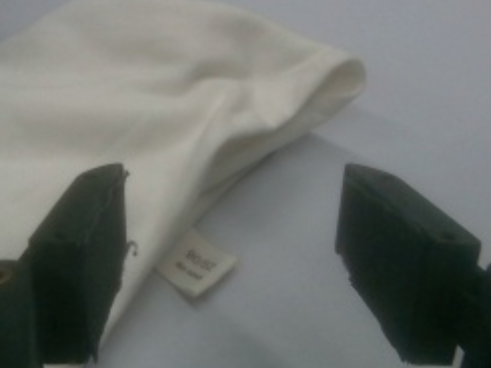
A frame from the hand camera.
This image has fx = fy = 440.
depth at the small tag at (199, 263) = 16.2 centimetres.
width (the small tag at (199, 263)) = 2.1 centimetres.
